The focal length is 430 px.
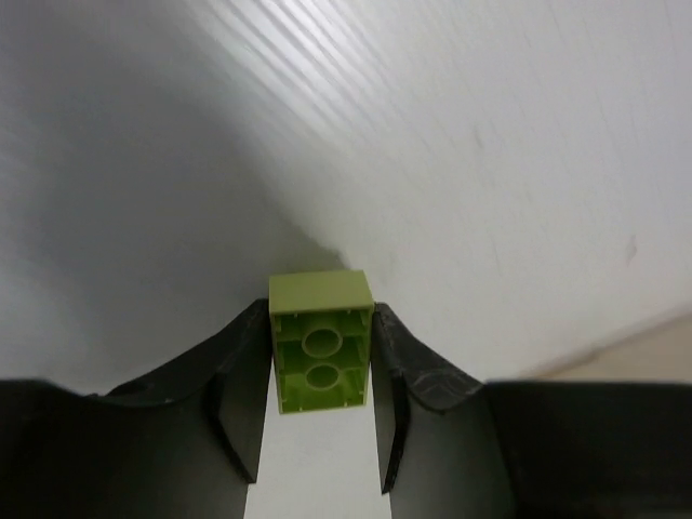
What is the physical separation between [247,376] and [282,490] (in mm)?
147

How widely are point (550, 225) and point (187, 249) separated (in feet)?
0.472

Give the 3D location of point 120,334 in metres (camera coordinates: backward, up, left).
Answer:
(-0.138, -0.023, 0.071)

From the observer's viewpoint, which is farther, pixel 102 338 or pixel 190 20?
pixel 102 338

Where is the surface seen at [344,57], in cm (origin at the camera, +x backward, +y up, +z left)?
(-11.6, 5.6, -0.2)

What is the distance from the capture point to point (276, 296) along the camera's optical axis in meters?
0.130

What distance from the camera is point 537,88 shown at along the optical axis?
14.0 cm

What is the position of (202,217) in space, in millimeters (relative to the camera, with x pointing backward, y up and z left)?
(-127, 14, 40)

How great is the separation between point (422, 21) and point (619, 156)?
106 mm

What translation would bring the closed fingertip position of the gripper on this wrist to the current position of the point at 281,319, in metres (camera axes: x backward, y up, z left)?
(0.017, -0.001, 0.012)

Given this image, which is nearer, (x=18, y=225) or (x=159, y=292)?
(x=18, y=225)

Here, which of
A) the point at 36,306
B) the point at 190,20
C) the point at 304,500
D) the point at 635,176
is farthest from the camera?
the point at 304,500

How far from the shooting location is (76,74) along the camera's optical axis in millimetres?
98

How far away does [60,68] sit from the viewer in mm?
97

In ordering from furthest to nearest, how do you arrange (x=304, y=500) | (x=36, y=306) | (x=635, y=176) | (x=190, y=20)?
(x=304, y=500) > (x=635, y=176) > (x=36, y=306) > (x=190, y=20)

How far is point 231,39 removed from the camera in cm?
10.5

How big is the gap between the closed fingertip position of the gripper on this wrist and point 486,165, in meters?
0.077

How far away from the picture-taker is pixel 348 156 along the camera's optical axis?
13.2 centimetres

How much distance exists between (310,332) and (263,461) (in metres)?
0.105

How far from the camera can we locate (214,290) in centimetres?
14.1

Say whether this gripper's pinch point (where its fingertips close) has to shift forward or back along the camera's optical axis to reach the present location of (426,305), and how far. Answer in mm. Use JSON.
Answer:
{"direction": "forward", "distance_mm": 29}

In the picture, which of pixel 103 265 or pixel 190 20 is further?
pixel 103 265

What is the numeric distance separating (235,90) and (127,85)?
26 millimetres

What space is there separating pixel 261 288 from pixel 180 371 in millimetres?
64

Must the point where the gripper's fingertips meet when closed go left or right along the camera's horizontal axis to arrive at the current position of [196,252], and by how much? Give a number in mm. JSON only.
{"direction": "left", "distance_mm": 39}

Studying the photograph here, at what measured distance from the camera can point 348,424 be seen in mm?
205

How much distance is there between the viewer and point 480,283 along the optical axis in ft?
0.597
